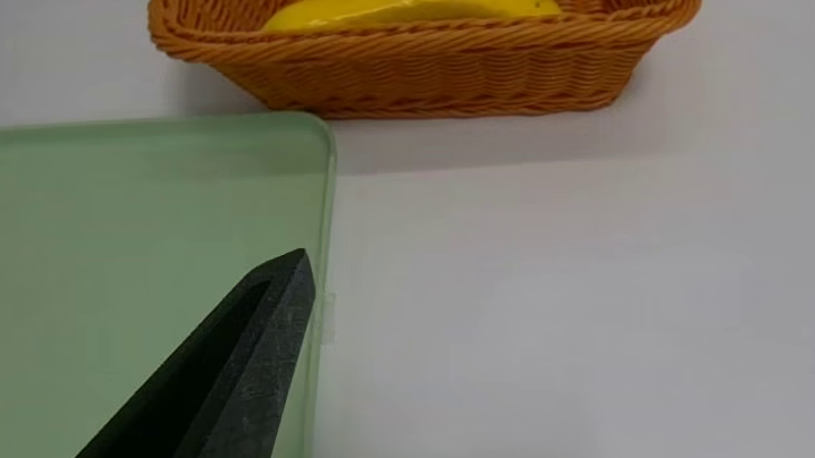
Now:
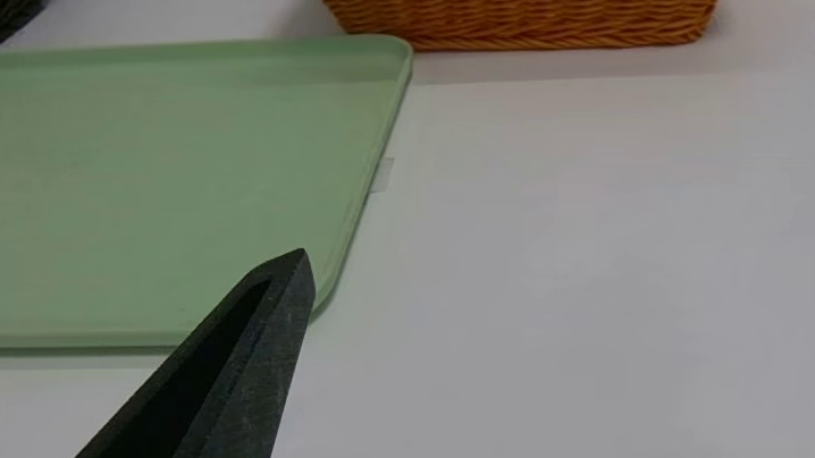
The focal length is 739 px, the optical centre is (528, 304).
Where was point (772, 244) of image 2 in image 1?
[676, 399]
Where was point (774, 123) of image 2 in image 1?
[683, 231]
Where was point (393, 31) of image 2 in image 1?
[311, 107]
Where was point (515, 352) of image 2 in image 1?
out of view
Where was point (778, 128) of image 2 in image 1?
[685, 241]
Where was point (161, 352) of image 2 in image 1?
out of view
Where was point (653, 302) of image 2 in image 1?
out of view
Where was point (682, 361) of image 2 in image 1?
out of view
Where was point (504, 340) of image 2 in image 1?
out of view
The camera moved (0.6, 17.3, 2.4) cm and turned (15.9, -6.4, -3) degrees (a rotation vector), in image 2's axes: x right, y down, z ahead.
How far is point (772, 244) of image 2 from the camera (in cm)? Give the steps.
Same point in image 1: (676, 399)
Lens distortion: small
With the camera's turn undone = (676, 399) rotated by (-15.9, 6.4, 3) degrees = (769, 639)
Shift in y = 639 - 244 = 395 px
Pixels from centre = 639 - 304 = 335 px
Depth = (focal length * move down - pixels from centre * move ahead) / shift = (739 * 17.3 - 335 * 2.4) / 395 = (12784.7 - 804) / 395 = 11980.7 / 395 = 30.3 cm
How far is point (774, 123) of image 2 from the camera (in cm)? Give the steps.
Same point in image 1: (683, 231)
Lens distortion: small
With the camera's turn undone = (683, 231) rotated by (-15.9, 6.4, 3) degrees = (773, 450)
Shift in y = 450 - 123 = 327 px
Pixels from centre = 450 - 304 = 146 px
Depth = (focal length * move down - pixels from centre * move ahead) / shift = (739 * 17.3 - 146 * 2.4) / 327 = (12784.7 - 350.4) / 327 = 12434.3 / 327 = 38.0 cm
